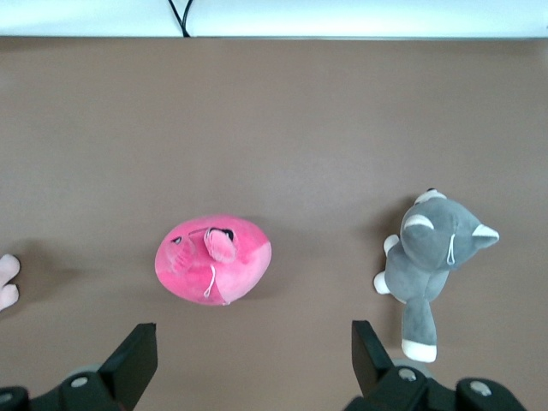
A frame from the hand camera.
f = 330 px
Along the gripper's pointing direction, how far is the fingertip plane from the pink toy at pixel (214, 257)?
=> Around 0.279m
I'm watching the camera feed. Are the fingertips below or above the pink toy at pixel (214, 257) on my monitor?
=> Below
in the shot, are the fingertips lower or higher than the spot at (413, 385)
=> Higher
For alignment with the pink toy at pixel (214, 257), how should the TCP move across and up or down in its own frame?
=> Left: 0.069m; down: 0.040m
